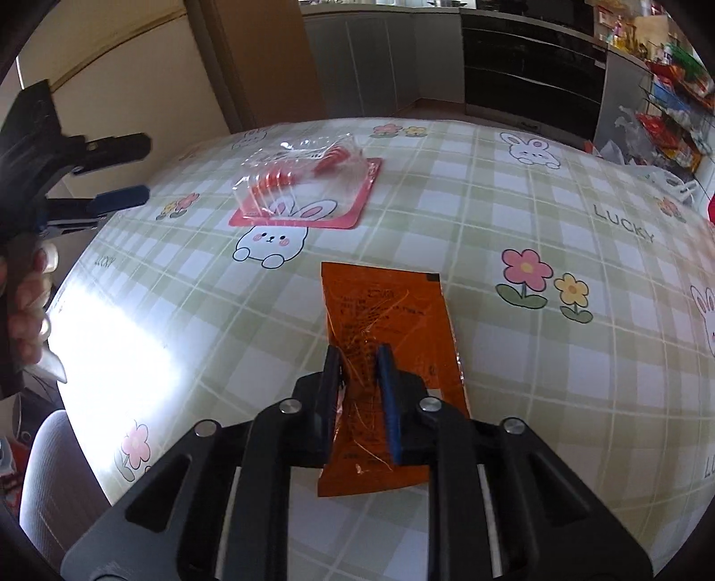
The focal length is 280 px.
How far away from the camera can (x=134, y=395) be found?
15.5 centimetres

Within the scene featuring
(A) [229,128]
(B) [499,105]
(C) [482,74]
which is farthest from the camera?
(B) [499,105]

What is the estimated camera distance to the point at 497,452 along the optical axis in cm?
6.2

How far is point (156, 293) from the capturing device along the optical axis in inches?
8.71

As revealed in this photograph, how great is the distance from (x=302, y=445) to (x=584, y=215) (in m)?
0.291

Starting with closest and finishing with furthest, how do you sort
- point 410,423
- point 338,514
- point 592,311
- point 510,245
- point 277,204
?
point 410,423
point 338,514
point 592,311
point 510,245
point 277,204

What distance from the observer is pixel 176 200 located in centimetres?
34.1

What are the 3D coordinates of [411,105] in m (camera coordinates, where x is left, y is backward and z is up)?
(-0.356, -1.531, 1.207)

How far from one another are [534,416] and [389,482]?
0.281 ft

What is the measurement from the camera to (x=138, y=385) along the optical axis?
0.161 m

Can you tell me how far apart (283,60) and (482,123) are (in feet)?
4.385

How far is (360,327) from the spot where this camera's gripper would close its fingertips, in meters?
0.017

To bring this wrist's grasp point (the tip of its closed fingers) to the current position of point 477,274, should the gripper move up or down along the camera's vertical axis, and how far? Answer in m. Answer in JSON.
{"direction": "up", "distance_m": 0.045}

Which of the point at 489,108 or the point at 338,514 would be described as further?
the point at 489,108

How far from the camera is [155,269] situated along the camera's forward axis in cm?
24.5

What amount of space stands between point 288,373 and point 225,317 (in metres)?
0.072

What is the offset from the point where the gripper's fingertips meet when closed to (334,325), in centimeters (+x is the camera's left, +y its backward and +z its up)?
(1.2, -0.2, 1.8)

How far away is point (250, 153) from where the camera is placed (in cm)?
37.7

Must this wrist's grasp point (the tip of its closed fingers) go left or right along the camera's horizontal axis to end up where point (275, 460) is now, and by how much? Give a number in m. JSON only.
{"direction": "left", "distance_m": 0.021}

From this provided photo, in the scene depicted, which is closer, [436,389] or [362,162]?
[436,389]

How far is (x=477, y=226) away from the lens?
203mm

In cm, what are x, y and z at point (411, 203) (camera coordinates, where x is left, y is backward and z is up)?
(-4.7, -23.0, 7.2)

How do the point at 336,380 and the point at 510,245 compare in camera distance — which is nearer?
the point at 336,380

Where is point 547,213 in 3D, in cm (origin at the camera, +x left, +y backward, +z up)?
(-17.3, -20.1, 6.6)

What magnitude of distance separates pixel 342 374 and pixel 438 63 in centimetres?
198.2

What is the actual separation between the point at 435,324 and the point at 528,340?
63 mm

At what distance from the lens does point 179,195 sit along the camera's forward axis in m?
0.349
